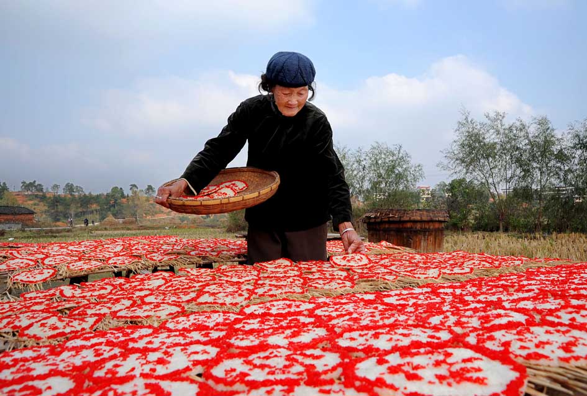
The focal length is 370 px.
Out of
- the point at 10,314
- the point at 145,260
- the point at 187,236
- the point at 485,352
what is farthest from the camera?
the point at 187,236

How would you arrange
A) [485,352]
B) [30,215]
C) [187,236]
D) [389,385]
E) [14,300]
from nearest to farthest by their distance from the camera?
[389,385] < [485,352] < [14,300] < [187,236] < [30,215]

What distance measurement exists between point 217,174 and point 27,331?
189 centimetres

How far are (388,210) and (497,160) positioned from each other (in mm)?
9728

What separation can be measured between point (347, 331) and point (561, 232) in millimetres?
12299

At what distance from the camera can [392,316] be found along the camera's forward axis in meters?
1.31

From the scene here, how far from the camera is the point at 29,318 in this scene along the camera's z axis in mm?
1405

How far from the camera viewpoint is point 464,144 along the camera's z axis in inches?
515

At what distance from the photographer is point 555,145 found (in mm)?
11383

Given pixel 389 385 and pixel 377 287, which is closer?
pixel 389 385

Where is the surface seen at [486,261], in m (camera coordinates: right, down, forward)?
(1.34, 0.44, 2.56)

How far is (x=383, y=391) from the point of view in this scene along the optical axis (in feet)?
2.49

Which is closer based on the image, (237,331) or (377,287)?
(237,331)

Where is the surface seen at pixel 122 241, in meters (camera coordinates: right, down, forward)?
(-2.06, 0.52, 4.42)

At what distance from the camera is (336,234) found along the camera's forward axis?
668 centimetres

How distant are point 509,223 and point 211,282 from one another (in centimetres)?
1325

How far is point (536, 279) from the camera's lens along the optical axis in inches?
75.5

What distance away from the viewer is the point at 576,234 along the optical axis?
911 centimetres

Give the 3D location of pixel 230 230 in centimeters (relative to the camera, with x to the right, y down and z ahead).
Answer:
(-233, 121, 1369)

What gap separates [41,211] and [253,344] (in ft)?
66.4

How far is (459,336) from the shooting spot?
1.05m

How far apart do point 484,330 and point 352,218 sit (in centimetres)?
181

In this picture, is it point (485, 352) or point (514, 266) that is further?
point (514, 266)
